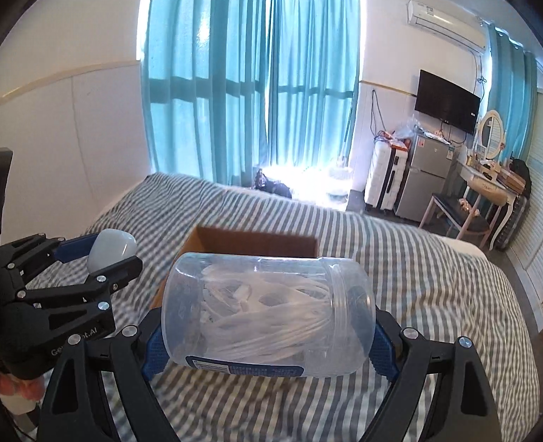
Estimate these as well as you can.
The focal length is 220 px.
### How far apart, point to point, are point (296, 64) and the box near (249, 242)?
About 2200 mm

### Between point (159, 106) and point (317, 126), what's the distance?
About 1666 mm

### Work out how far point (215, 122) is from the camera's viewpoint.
About 1365 mm

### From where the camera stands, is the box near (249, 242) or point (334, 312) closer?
Point (334, 312)

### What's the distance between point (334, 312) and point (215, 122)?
About 1531 mm

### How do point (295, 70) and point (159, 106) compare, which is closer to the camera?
Point (159, 106)

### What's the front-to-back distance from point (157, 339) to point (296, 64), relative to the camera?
About 1735 mm

